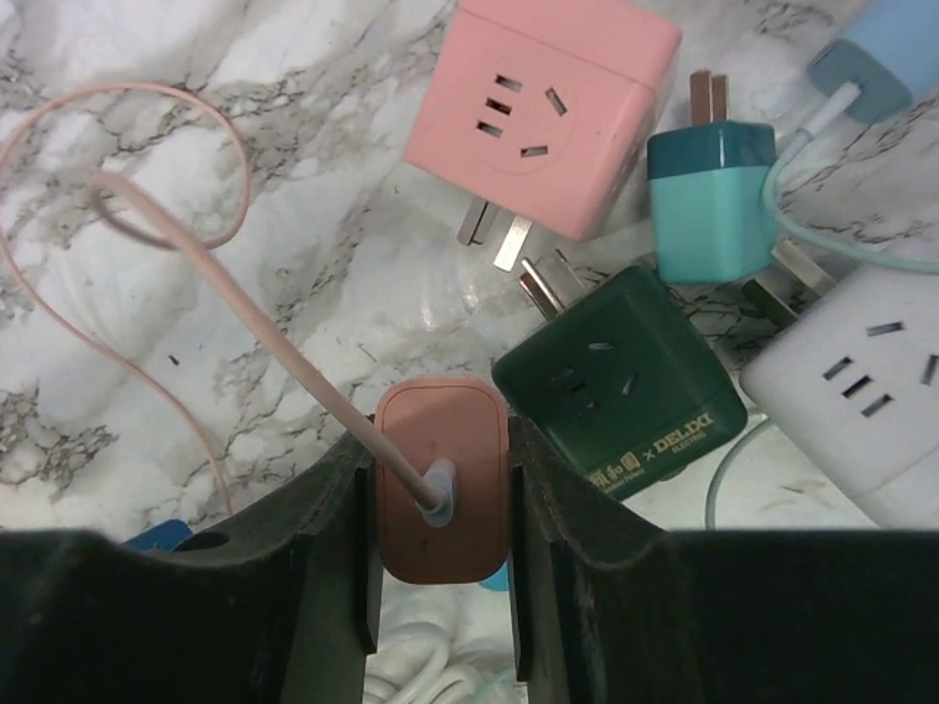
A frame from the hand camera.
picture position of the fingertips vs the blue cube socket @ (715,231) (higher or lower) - lower
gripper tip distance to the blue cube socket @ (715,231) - 3.7 inches
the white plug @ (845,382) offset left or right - 4.0 inches to the right
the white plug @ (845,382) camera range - 5.8 inches
